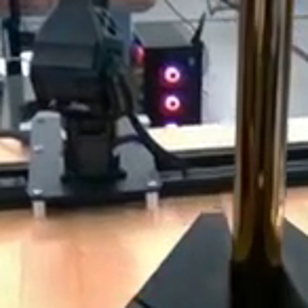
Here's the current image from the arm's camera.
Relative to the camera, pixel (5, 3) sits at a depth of 1798 mm.
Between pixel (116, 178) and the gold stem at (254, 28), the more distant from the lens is pixel (116, 178).
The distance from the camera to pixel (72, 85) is 624 mm.
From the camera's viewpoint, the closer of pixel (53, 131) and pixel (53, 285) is pixel (53, 285).
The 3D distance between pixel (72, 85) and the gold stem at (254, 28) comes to 550 mm.
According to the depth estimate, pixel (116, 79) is 629 mm from the camera.
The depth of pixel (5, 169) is 698 mm.
